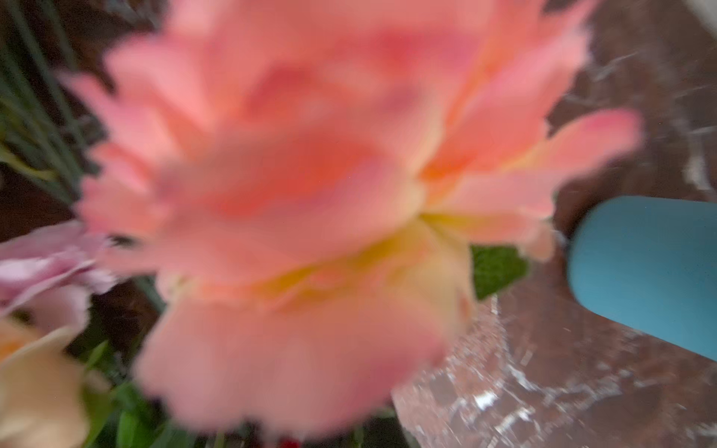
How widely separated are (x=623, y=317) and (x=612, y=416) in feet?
0.541

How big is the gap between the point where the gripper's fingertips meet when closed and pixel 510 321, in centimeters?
18.5

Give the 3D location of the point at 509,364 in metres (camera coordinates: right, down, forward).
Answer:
(0.138, 0.120, 0.226)

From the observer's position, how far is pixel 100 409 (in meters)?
0.101

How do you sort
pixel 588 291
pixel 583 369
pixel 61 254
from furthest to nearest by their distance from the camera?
1. pixel 583 369
2. pixel 588 291
3. pixel 61 254

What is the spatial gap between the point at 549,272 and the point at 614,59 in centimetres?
17.4

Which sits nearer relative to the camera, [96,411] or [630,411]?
[96,411]

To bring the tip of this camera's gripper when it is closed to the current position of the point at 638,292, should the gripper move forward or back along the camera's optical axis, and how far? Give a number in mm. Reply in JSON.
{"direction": "forward", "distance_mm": 79}

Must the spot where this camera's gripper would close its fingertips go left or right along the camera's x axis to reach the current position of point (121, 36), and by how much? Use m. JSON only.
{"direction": "left", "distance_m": 0.125}

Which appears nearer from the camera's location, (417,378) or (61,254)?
(61,254)

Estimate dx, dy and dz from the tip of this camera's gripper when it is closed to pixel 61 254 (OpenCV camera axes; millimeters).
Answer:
(-115, -39, 2)

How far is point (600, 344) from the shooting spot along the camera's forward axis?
251 mm

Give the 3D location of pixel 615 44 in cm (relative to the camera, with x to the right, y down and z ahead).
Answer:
(21.3, -13.7, 20.5)

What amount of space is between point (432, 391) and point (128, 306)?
0.223 metres

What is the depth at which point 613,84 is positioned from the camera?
0.689 ft

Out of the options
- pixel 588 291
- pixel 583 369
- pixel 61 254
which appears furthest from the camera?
pixel 583 369

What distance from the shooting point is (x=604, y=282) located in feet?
0.632

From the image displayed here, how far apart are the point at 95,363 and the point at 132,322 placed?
4.8 centimetres

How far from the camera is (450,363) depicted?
0.691 feet

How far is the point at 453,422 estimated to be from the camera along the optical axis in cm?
22.0

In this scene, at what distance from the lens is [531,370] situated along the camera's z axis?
23.4cm

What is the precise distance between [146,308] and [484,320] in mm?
242

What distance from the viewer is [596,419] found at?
26.6 cm

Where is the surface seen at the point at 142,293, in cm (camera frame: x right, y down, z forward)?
(-12.3, 3.8, 14.4)

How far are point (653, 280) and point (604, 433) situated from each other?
22.0cm

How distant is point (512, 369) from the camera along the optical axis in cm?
22.8
